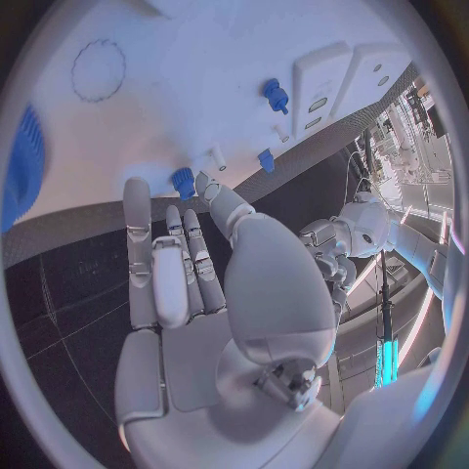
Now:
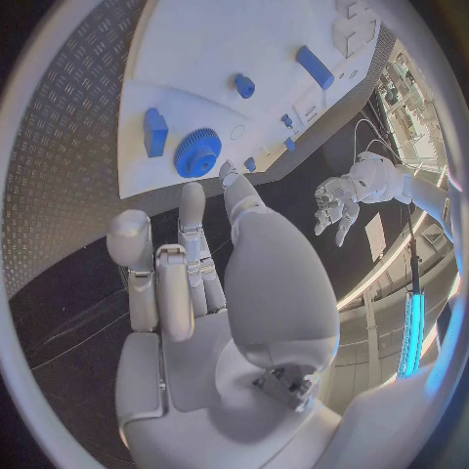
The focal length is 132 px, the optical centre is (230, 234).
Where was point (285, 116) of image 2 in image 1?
[274, 85]
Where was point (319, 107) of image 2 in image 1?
[328, 110]
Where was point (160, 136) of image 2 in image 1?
moved
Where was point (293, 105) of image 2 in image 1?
[297, 63]
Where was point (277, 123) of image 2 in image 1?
[253, 98]
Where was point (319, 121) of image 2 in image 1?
[310, 139]
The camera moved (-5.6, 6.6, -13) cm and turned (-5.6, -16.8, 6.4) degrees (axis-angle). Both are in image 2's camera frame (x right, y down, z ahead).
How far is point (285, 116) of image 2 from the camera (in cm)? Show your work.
Match in image 1: (274, 85)
Lens distortion: too large to triangulate
Depth by eye ≈ 17.9 cm
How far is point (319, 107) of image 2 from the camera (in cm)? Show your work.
Match in image 1: (328, 110)
Lens distortion: too large to triangulate
Depth by eye ≈ 18.8 cm
